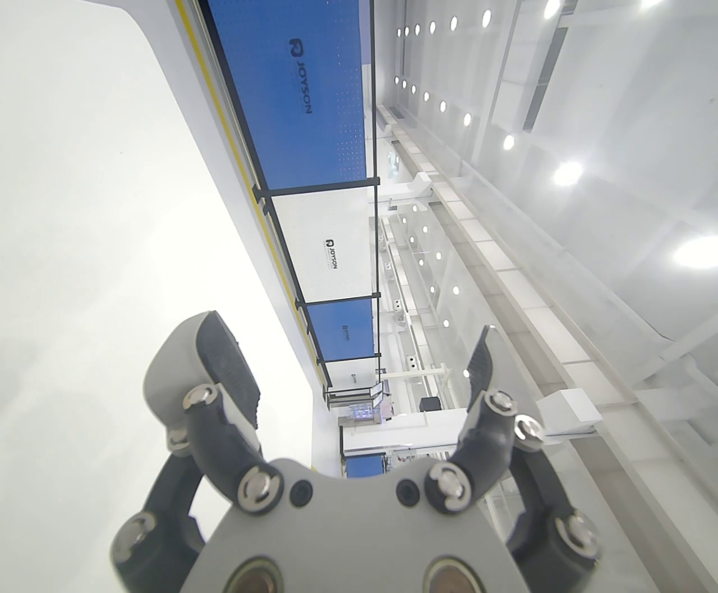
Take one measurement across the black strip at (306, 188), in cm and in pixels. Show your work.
Real size: about 81.4 cm
Opposite edges: (260, 194), (379, 180)
Apparent size = sqrt((379 - 260)^2 + (194 - 180)^2) = 120 px
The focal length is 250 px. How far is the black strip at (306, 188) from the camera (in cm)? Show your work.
Depth = focal length * real size / apparent size = 250 * 81.4 / 120 = 169.6 cm
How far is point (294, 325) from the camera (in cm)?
238.0
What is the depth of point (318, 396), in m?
2.876
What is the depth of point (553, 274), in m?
3.616
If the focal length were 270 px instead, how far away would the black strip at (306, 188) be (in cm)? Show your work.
Depth = focal length * real size / apparent size = 270 * 81.4 / 120 = 183.2 cm
